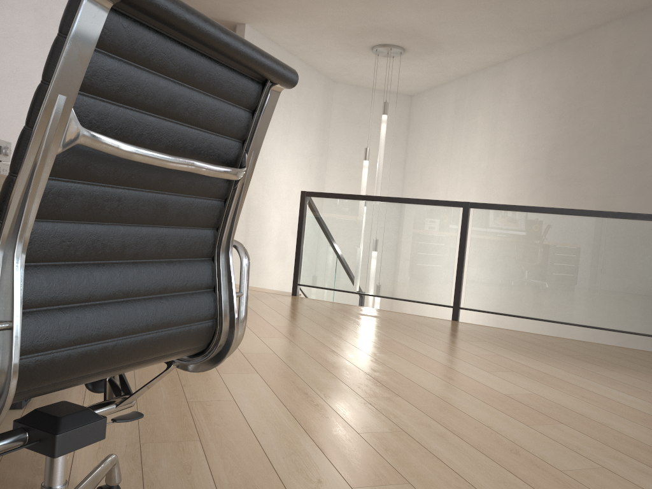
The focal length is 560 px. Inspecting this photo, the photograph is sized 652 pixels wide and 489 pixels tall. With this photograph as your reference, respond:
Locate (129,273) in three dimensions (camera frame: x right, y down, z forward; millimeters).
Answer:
(-309, 46, 890)

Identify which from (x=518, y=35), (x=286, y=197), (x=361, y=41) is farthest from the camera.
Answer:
(x=286, y=197)

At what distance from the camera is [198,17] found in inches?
30.3

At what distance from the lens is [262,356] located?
291 centimetres

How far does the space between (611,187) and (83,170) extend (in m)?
4.91

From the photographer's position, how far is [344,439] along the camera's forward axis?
74.3 inches

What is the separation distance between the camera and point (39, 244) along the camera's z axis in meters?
0.74

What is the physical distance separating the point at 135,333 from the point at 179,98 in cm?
38

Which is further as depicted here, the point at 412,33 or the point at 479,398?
the point at 412,33

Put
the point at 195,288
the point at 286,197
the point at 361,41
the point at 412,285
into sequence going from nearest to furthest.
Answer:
1. the point at 195,288
2. the point at 412,285
3. the point at 361,41
4. the point at 286,197

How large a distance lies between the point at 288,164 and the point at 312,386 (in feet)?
15.7

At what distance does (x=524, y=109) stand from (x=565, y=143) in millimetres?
779

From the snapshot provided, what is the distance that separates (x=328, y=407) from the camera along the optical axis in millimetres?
2201

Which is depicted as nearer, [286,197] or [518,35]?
[518,35]

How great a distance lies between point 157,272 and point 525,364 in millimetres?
2842

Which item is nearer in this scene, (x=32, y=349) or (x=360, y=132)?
(x=32, y=349)

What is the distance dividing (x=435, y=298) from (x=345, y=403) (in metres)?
2.71

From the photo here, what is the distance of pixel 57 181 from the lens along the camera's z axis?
2.41 feet

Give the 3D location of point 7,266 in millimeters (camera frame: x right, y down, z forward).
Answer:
(-387, 27, 685)

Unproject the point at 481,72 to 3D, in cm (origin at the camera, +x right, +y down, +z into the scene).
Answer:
(185, -204, 670)

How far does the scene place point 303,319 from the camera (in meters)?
4.11

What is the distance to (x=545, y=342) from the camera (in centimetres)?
411

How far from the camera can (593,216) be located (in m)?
4.29
